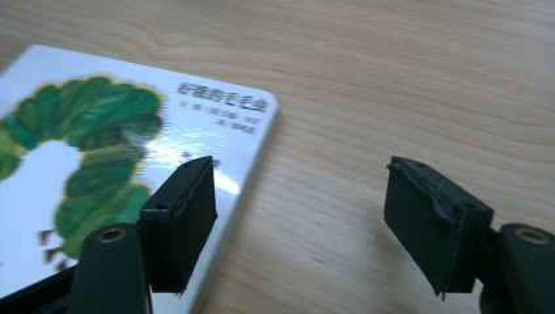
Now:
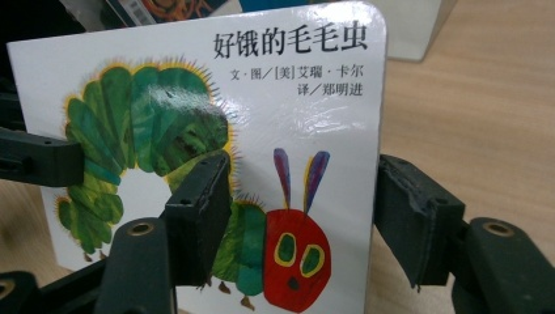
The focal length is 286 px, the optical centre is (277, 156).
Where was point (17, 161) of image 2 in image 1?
out of view
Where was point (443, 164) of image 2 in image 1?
[303, 62]
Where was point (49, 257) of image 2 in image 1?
out of view
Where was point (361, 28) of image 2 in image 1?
moved
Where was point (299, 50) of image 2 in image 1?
moved
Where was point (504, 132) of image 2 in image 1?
[355, 35]
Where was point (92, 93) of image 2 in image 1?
moved
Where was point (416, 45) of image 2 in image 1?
out of view
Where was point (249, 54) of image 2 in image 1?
moved
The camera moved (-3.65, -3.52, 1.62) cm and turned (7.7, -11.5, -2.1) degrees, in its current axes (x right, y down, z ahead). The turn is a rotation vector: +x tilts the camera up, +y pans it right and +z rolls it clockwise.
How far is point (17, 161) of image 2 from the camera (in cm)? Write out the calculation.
Match in image 1: out of view, so can't triangulate
Depth by eye ≈ 11.3 cm
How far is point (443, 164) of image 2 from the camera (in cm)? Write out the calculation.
Match in image 1: (303, 62)
Lens distortion: small
Without the rotation = (303, 62) rotated by (-7.7, 11.5, 2.1) degrees = (364, 102)
Disparity in x = 364 - 443 = -79 px
Pixels from centre = 364 - 277 = 87 px
Depth = (focal length × move right - pixels from centre × move ahead) / disparity = (286 × (-3.65) - 87 × 1.62) / (-79) = (-1043.9 - 140.94) / (-79) = -1184.84 / (-79) = 15.0 cm
